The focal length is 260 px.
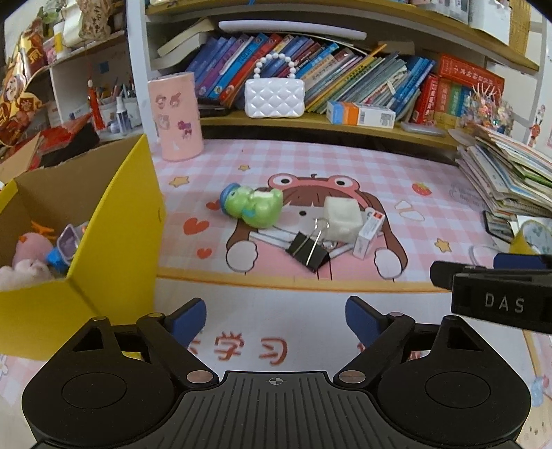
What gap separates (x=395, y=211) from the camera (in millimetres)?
337

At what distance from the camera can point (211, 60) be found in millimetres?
499

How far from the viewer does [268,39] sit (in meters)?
0.460

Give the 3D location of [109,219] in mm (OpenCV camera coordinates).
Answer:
(-118, -5, 158)

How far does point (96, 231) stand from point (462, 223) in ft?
1.438

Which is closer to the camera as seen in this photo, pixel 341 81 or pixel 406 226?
pixel 406 226

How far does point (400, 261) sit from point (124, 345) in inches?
10.69

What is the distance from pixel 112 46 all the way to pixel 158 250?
879 millimetres

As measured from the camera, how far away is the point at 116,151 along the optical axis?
25.4 centimetres

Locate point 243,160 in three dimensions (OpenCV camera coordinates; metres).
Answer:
(-0.057, -0.114, 0.447)

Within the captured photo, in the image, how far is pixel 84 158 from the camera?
0.808ft

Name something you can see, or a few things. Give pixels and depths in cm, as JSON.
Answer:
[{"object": "black binder clip", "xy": [308, 248], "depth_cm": 26.1}, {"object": "small white box", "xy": [368, 234], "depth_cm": 25.6}, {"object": "yellow cardboard box", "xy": [112, 224], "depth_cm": 16.3}, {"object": "white block", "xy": [342, 219], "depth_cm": 27.6}, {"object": "white quilted purse", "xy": [275, 97], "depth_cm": 48.4}, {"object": "pink cup", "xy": [177, 117], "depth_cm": 40.0}]

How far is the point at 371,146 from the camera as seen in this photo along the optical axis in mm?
534

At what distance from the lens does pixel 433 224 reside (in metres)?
0.316

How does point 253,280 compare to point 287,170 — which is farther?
point 287,170

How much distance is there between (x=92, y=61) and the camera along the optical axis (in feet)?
2.040

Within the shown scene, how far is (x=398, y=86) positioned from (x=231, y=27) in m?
0.382

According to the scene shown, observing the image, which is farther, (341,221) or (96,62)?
(96,62)
